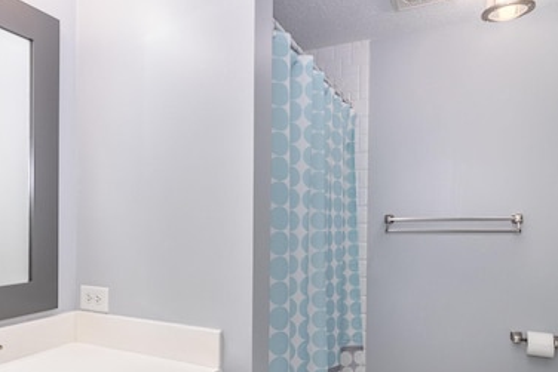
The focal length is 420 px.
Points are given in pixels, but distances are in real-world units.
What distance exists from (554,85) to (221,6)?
176 cm

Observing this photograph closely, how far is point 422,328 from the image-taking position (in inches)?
92.5

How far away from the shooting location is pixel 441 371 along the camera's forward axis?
2303 millimetres

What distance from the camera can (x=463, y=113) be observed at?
2378mm

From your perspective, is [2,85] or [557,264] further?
[557,264]

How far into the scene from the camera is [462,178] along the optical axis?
2351 mm

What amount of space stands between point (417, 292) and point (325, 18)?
1525 mm

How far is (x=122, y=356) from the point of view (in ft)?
3.91

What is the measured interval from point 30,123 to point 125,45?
396 mm

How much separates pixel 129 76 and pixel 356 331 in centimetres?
176

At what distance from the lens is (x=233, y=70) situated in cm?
120

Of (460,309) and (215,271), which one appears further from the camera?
(460,309)

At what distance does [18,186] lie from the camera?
1.18 meters

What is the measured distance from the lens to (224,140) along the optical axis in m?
1.19

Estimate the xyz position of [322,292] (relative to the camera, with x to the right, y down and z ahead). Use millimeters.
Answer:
(172, 456, 1796)

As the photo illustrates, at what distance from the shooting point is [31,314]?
3.86 ft

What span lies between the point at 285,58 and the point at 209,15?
13.4 inches

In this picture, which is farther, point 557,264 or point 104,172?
point 557,264

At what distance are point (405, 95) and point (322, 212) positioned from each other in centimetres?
102

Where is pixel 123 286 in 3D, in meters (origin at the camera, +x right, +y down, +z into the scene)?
(-0.51, 0.33, 1.28)

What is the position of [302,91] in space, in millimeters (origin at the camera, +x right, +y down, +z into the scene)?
(73, -359, 1671)
